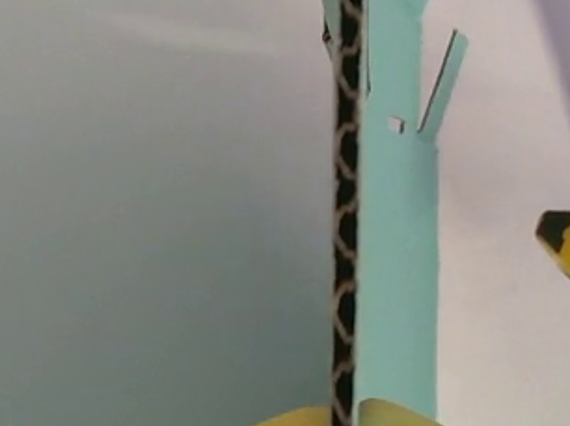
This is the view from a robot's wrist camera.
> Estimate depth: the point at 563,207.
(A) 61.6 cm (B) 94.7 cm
A
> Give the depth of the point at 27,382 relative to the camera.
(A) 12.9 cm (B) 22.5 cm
B
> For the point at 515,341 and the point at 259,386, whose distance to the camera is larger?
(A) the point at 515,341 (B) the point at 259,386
A
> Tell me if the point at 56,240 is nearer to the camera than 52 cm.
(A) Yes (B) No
A
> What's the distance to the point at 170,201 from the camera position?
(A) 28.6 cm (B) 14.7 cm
A
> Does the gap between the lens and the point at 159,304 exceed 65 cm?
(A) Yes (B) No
B
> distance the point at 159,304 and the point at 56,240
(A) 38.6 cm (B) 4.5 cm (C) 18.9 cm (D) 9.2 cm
B
